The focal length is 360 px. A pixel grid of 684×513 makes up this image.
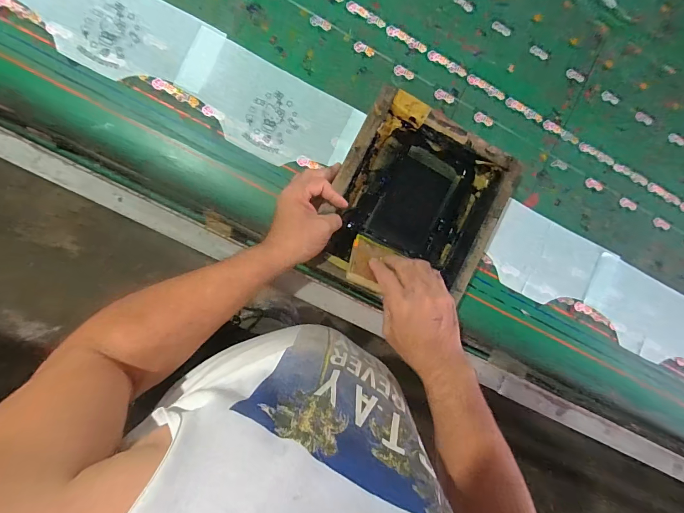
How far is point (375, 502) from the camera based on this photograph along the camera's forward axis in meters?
0.26

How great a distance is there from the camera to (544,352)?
62.8 centimetres

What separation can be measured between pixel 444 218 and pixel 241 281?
34.4 cm

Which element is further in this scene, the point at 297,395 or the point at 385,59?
the point at 385,59

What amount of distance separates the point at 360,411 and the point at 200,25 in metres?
0.57

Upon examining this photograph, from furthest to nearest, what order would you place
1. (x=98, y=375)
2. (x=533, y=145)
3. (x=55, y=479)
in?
1. (x=533, y=145)
2. (x=98, y=375)
3. (x=55, y=479)

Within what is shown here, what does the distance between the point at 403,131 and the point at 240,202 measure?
10.92 inches

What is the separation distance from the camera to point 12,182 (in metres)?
1.44

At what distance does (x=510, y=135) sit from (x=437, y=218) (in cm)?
19.0

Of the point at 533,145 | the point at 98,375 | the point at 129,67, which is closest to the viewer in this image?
the point at 98,375

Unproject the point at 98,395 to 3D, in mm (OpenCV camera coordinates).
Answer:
(-190, 108, 279)

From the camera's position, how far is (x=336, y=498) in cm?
24.9

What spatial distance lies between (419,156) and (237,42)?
330 millimetres

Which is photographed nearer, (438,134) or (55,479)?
(55,479)

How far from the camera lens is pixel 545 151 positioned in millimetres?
615

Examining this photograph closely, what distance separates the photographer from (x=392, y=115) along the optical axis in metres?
0.55

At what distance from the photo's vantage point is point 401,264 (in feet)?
1.52

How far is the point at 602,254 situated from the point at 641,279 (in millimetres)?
76

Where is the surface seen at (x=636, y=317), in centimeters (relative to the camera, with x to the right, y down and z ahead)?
(52.8, 10.9, 64.3)

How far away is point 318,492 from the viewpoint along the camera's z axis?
245mm

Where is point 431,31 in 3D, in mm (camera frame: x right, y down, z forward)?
(147, -368, 587)

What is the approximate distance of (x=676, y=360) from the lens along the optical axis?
654mm
